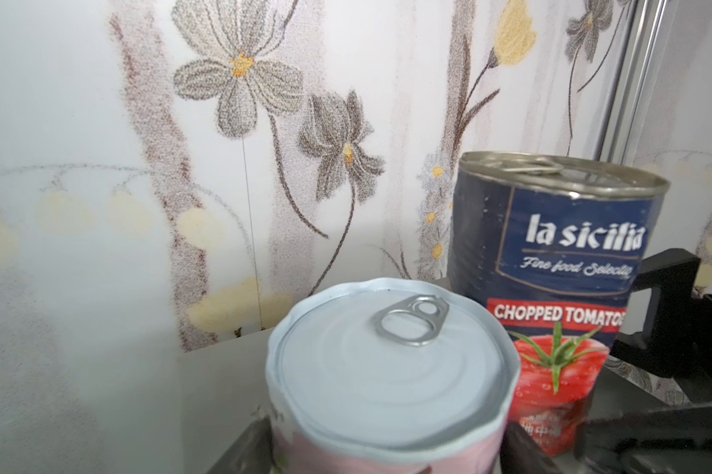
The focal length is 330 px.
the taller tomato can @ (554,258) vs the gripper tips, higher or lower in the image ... higher
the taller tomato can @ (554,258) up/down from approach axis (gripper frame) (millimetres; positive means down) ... -34
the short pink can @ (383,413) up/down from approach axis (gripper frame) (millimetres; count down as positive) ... -19
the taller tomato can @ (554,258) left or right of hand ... right
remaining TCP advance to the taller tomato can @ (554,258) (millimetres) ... 33
